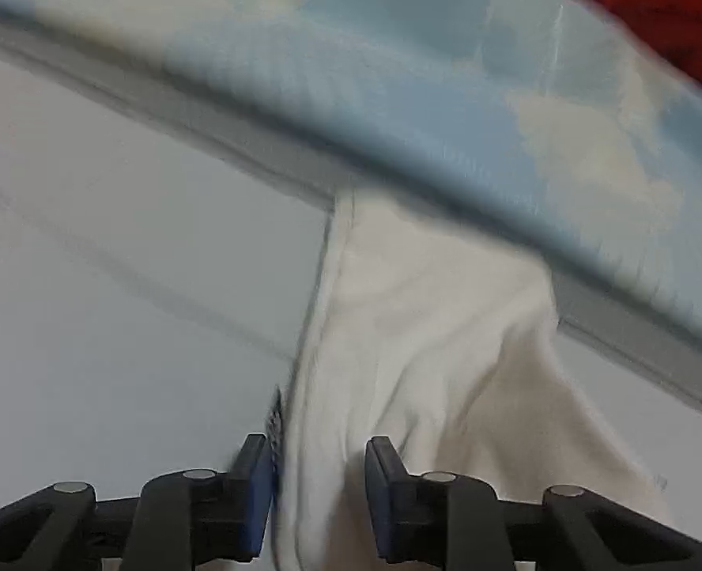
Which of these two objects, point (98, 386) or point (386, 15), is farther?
point (386, 15)

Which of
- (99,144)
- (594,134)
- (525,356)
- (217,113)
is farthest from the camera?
(594,134)

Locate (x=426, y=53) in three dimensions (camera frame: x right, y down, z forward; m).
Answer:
(0.049, -0.149, 0.356)

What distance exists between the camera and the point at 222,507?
97mm

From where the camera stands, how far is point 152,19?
1.017 feet

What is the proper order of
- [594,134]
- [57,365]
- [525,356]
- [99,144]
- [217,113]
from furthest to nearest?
[594,134]
[217,113]
[99,144]
[525,356]
[57,365]

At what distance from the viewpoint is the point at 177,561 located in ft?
0.234

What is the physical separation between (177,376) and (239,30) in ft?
0.756

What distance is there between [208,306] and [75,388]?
58mm

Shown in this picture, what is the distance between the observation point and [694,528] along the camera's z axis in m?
0.210

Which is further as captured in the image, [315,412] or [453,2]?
[453,2]

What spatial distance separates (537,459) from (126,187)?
0.627 ft

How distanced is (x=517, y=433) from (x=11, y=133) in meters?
0.245

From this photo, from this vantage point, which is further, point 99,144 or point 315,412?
point 99,144

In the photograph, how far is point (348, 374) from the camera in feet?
0.623

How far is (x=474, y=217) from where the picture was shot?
11.71 inches

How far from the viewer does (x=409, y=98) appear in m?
0.315

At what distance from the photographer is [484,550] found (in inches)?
3.02

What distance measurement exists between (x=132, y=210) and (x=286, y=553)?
0.487 ft

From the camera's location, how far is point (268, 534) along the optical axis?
0.498 ft

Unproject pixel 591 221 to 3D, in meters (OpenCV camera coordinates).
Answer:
(0.133, -0.036, 0.305)

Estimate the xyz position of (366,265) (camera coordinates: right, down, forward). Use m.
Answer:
(0.006, -0.008, 0.233)

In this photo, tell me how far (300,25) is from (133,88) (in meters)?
0.119
